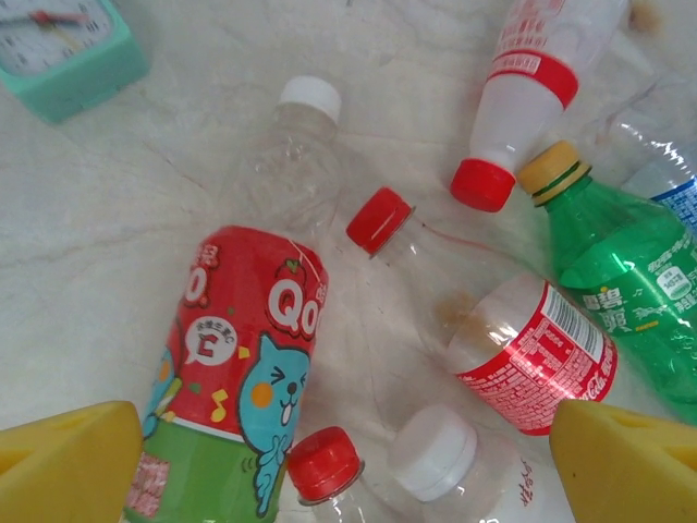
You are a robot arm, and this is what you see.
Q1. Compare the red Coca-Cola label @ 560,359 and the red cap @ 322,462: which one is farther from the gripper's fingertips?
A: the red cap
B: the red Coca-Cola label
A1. B

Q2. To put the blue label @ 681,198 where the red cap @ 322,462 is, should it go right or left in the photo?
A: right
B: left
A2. B

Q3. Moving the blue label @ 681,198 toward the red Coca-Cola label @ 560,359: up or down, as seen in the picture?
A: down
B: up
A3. A

